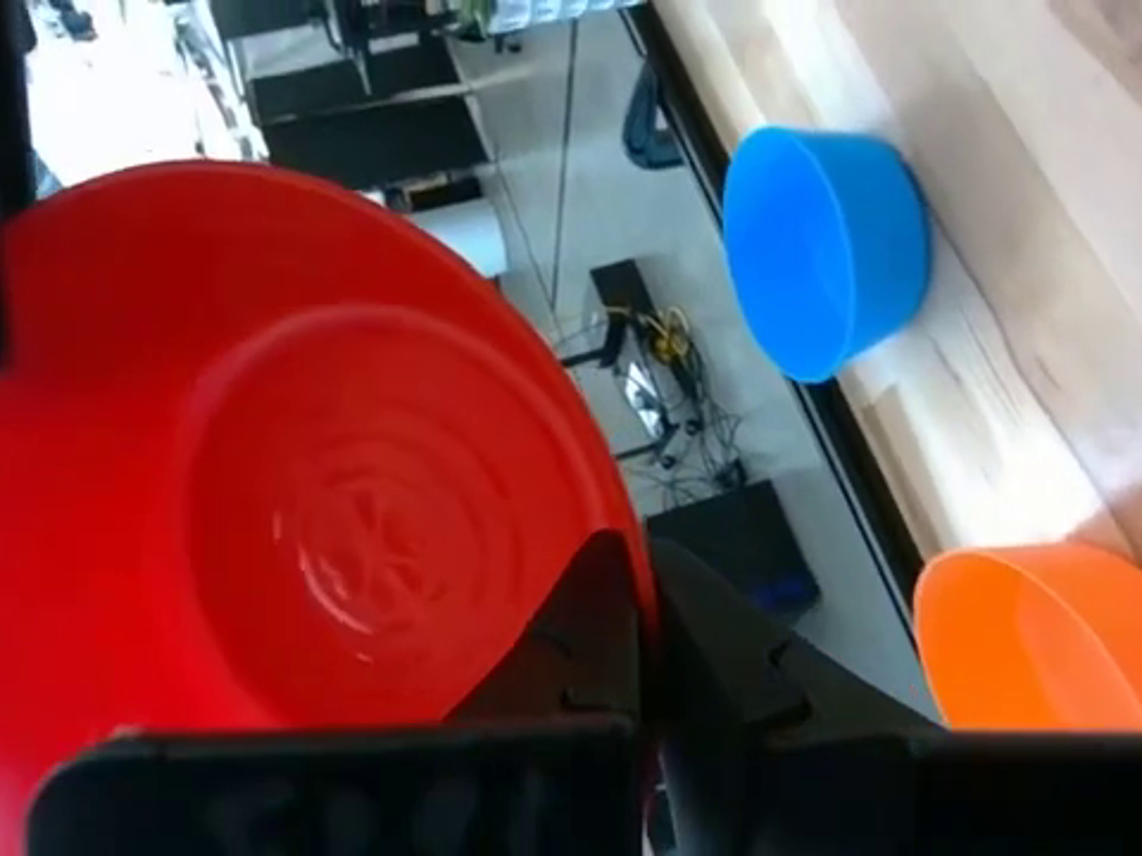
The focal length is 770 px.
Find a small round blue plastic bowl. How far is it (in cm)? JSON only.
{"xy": [800, 248], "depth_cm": 40.1}
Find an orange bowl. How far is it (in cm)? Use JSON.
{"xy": [1064, 650], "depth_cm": 31.0}
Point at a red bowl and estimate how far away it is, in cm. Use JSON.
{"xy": [229, 524], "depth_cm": 14.2}
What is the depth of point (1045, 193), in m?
0.26
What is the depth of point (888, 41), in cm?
31.2
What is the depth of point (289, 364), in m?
0.13
